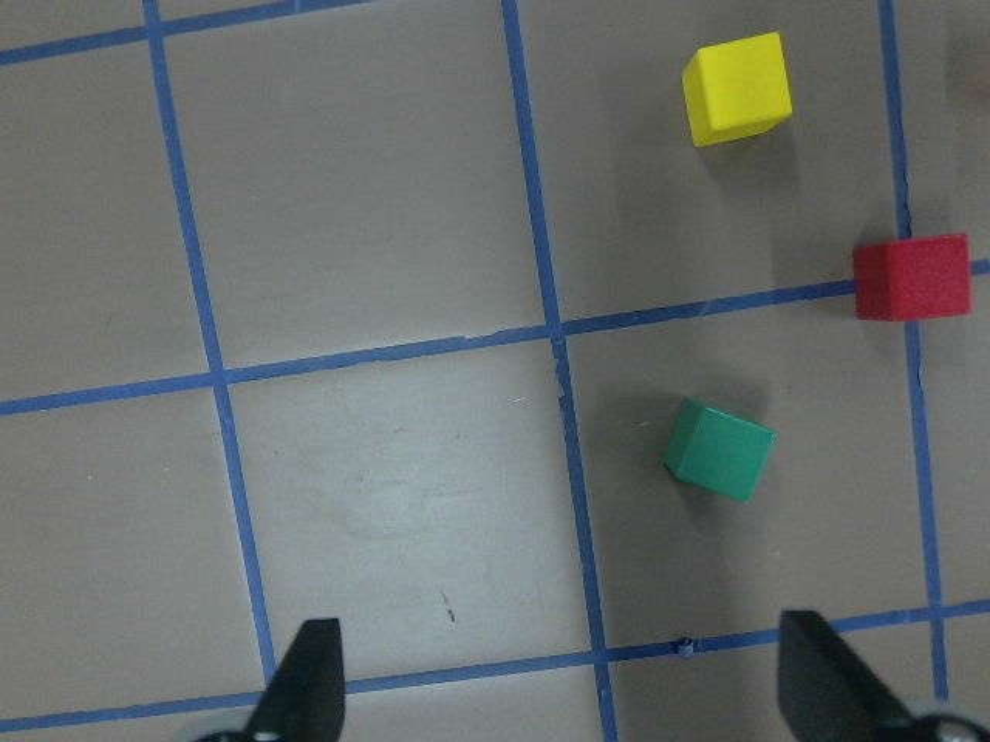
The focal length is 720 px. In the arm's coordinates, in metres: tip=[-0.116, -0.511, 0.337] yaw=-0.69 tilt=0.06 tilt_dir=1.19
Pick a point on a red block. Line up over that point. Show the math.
Red block: at (908, 279)
Spot straight below the gripper: (530, 428)
Gap right in the image ≈ 0.233 m
Gap up in the image ≈ 0.094 m
Image right, in the arm's axes = (cos(yaw), sin(yaw)) = (cos(-0.69), sin(-0.69)) = (0.771, -0.637)
Image up, in the arm's axes = (-sin(yaw), cos(yaw)) = (0.637, 0.771)
Move = gap right × image right + gap up × image up = 0.233 × (0.771, -0.637) + 0.094 × (0.637, 0.771) = (0.240, -0.076) m
Goal = tip + move = (-0.116, -0.511) + (0.240, -0.076) = (0.124, -0.587) m
Distance to move = √(0.240² + (-0.076)²) = 0.252 m
Already lined up (within 0.02 m)? 0.252 ≥ 0.02, so no
